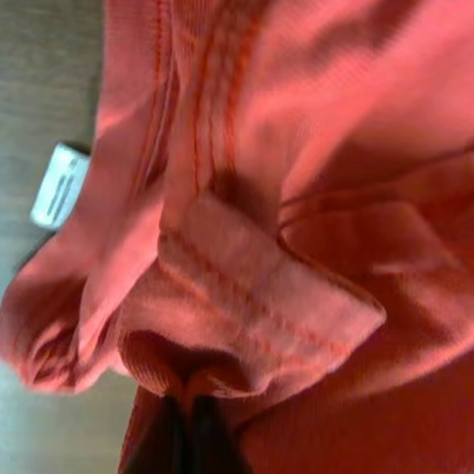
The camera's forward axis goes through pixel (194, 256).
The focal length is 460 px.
Give me the signed offset of the small white tag from the camera along each of the axes x right, y down, z forward, in cm.
[-4.2, -2.9, 15.3]
